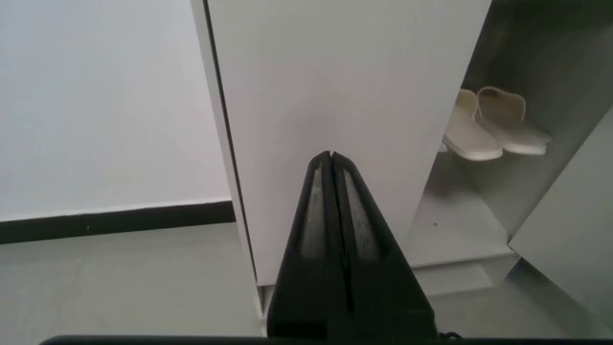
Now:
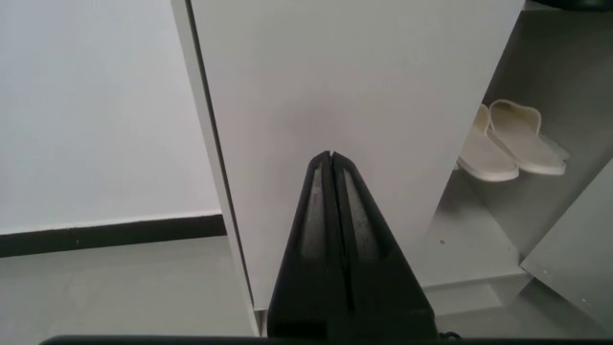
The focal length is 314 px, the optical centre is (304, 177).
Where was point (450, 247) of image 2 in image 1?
[442, 229]
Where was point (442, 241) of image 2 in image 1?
[434, 223]
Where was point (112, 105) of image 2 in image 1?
[123, 95]
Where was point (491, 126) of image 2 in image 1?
[479, 111]
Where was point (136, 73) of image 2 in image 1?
[147, 63]
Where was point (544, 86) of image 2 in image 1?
[528, 75]
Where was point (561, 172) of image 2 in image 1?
[542, 151]
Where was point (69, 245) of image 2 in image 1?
[80, 231]
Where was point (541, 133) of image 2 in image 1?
[526, 119]
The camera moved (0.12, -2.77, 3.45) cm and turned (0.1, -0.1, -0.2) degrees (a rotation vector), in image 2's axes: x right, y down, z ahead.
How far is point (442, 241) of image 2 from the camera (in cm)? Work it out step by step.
Match in image 1: (434, 223)
Lens distortion: small
Without the rotation = (434, 223) rotated by (-0.1, 0.1, 0.2) degrees = (435, 224)
Shift in y = 224 - 241 = -17 px
Pixels from centre = 224 - 177 = 47 px
Depth = (focal length * move down - pixels from centre * move ahead) / shift = (314 * (-2.77) - 47 * 3.45) / (-17) = (-869.78 - 162.15) / (-17) = -1031.93 / (-17) = 60.7 cm
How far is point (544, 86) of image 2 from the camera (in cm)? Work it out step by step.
Match in image 1: (528, 75)
Lens distortion: small
Without the rotation = (528, 75) rotated by (-0.1, 0.1, 0.2) degrees = (529, 76)
Shift in x = 529 - 544 = -15 px
Pixels from centre = 529 - 304 = 225 px
Depth = (focal length * move right - pixels from centre * move ahead) / shift = (314 * 0.12 - 225 * 3.45) / (-15) = (37.68 - 776.25) / (-15) = -738.57 / (-15) = 49.2 cm
